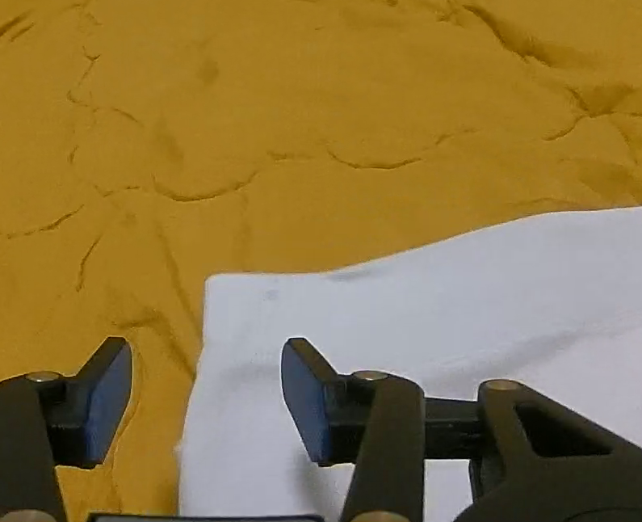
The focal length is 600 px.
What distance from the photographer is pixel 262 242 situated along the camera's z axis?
0.996 ft

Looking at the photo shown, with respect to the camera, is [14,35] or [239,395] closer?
[239,395]

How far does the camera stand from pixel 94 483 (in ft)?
0.68

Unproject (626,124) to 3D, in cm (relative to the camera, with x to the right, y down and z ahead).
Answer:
(21.2, -8.6, 36.5)

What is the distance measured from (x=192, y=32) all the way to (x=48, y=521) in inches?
19.97

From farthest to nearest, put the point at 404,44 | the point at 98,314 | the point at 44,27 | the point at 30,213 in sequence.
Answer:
1. the point at 44,27
2. the point at 404,44
3. the point at 30,213
4. the point at 98,314

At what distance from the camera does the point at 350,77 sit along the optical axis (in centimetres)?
42.3

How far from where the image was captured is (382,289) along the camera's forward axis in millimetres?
267

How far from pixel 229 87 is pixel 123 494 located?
305mm

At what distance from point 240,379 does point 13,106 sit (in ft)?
1.09

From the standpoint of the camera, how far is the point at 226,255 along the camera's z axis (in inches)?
11.71

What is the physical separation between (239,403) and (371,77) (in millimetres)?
282

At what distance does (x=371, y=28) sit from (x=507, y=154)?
0.20 metres

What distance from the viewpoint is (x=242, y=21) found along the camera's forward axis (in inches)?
20.21

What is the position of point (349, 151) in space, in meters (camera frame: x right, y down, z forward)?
(0.018, -0.065, 0.357)

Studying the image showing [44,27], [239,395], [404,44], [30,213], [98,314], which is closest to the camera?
[239,395]

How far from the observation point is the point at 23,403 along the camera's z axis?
0.286 ft

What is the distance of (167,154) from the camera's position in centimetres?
36.1

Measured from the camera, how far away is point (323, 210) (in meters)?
0.32

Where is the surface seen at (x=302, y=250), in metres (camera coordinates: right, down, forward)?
(-0.009, -0.005, 0.298)

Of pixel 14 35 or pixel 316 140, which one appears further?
pixel 14 35

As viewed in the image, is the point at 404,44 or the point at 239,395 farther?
the point at 404,44

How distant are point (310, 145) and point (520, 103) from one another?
152 mm
